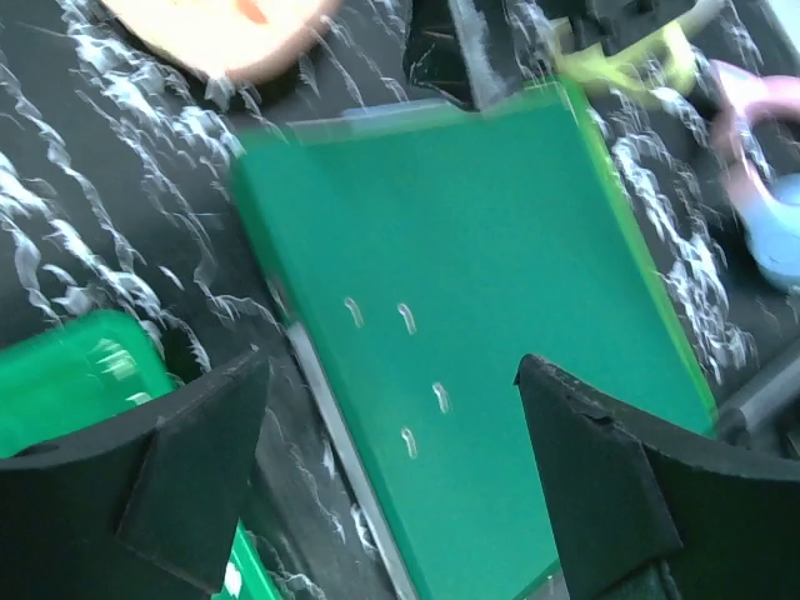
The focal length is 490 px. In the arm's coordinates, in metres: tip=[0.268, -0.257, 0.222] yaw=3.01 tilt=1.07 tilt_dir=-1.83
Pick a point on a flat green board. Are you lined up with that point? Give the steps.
Flat green board: at (475, 313)
Spot straight below the gripper: (344, 381)
Error right in the image ≈ 0.090 m
Error up in the image ≈ 0.047 m
Image right, in the arm's axes = (cos(yaw), sin(yaw)) = (cos(3.01), sin(3.01)) = (-0.991, 0.131)
Image up, in the arm's axes = (-sin(yaw), cos(yaw)) = (-0.131, -0.991)
Move = error right · image right + error up · image up = 0.090 · (-0.991, 0.131) + 0.047 · (-0.131, -0.991) = (-0.095, -0.035) m
Target = tip + move = (0.268, -0.257) + (-0.095, -0.035) = (0.173, -0.292) m
Distance to move = √((-0.095)² + (-0.035)²) = 0.101 m
Lined up (within 0.02 m)? 0.101 ≥ 0.02, so no
